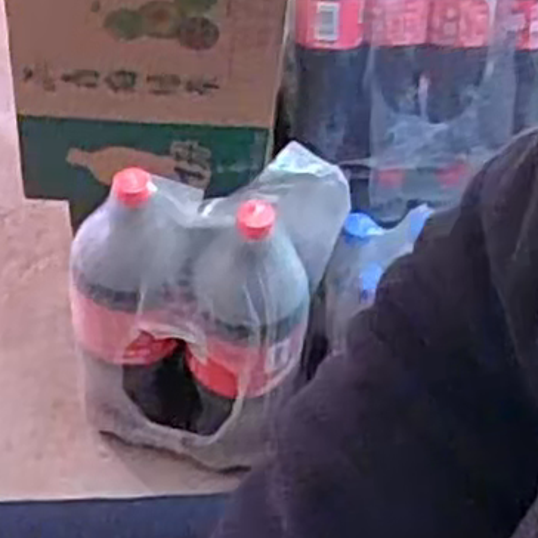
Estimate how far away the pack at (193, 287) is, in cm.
93.5
